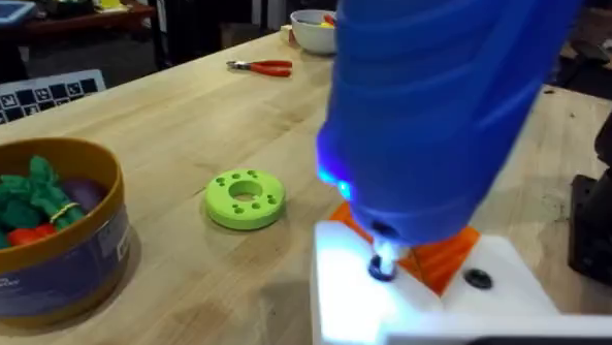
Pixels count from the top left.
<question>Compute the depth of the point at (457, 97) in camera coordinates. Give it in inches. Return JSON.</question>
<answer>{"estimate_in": 3}</answer>
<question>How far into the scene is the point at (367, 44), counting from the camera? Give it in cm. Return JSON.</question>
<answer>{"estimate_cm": 9}</answer>
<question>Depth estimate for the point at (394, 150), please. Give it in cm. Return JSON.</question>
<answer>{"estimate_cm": 10}</answer>
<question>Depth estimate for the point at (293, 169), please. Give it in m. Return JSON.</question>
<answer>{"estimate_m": 0.49}</answer>
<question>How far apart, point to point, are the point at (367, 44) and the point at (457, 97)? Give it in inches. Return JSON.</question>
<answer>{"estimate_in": 1}</answer>
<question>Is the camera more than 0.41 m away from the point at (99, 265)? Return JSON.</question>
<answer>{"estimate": false}</answer>
